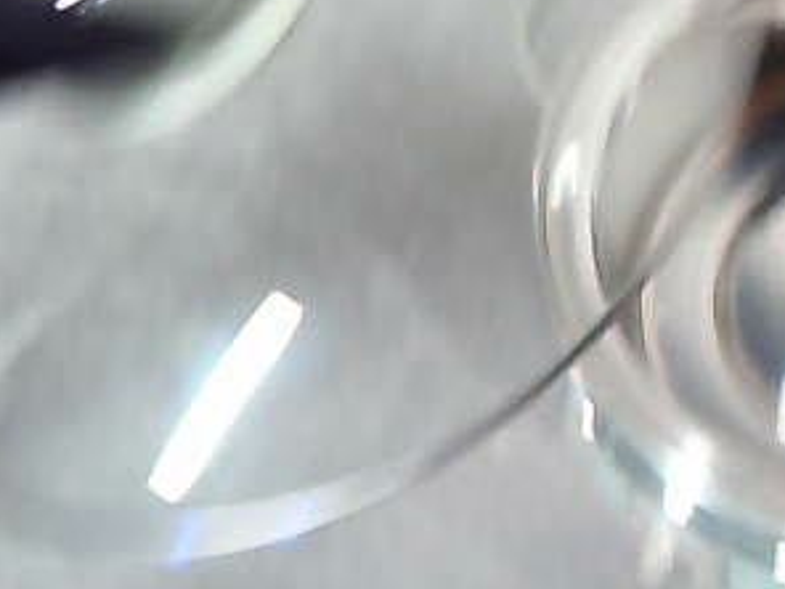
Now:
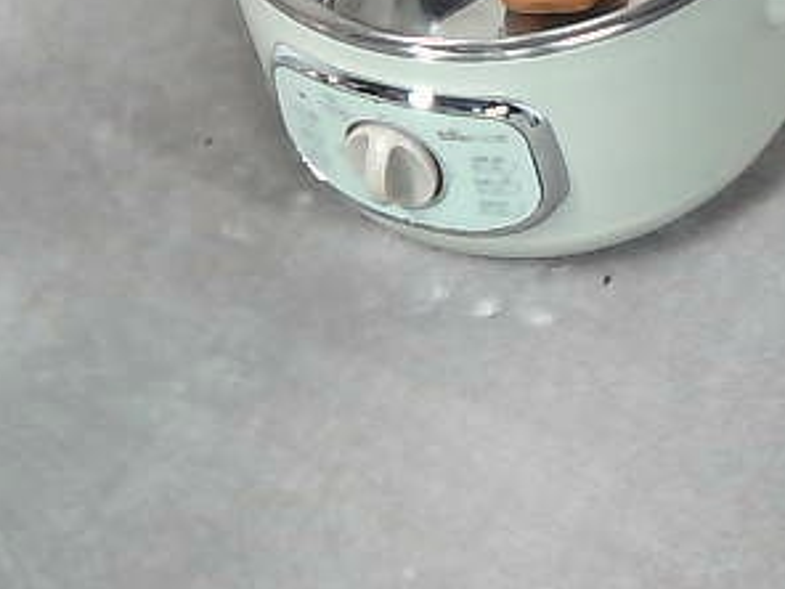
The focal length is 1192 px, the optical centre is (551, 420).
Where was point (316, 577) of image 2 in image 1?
out of view
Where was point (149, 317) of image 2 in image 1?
[388, 526]
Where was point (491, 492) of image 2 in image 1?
out of view
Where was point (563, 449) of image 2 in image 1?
out of view
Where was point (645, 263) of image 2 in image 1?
out of view
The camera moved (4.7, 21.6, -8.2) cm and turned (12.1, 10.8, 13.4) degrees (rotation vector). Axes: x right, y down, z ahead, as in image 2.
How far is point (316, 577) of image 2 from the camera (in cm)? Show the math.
Same point in image 1: out of view, so can't triangulate
Estimated depth ≈ 46.8 cm
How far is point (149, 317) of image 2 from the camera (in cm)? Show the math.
Same point in image 1: (388, 526)
Lens distortion: small
Without the rotation = (388, 526) rotated by (-12.1, -10.8, -13.4) degrees = (201, 865)
Shift in y = 865 - 317 = 548 px
Pixels from centre = 865 - 420 = 445 px
Depth = (focal length × move down - pixels from centre × move ahead) / shift = (1192 × 21.6 - 445 × (-8.2)) / 548 = (25747.2 - (-3649)) / 548 = 29396.2 / 548 = 53.6 cm
